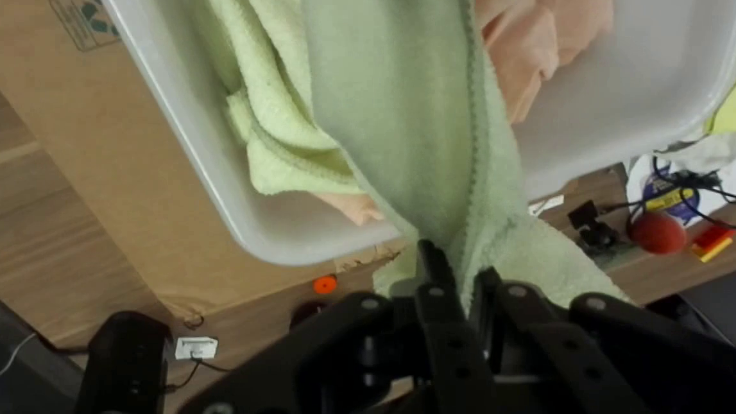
How far away from the viewer does the spot at pixel (613, 205) sit?
Answer:
0.824 meters
Distance to the spot at pixel (674, 272) exceeds distance to the spot at pixel (222, 357) by how much?
Answer:
0.169 meters
Does the camera see the spot at pixel (97, 18) from a shorter distance than the spot at pixel (396, 96)? Answer yes or no.
Answer:
no
I'd like to know which is nearer the camera: the spot at pixel (362, 43) or the spot at pixel (594, 346).
Answer:
the spot at pixel (594, 346)
Calculate the distance from the spot at pixel (613, 205) to the spot at pixel (594, 346).
Answer:
0.821 meters
